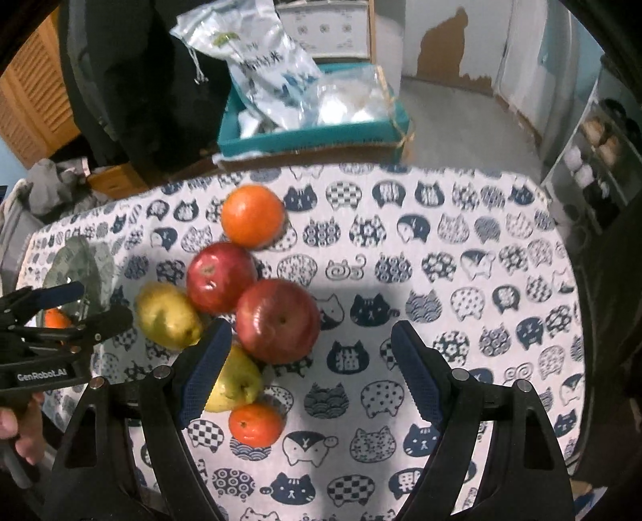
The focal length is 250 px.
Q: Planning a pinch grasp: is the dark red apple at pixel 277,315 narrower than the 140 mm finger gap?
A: yes
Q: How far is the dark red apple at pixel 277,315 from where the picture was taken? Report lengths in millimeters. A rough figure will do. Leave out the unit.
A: 184
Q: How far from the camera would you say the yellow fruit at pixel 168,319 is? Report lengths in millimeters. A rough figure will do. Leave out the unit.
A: 186
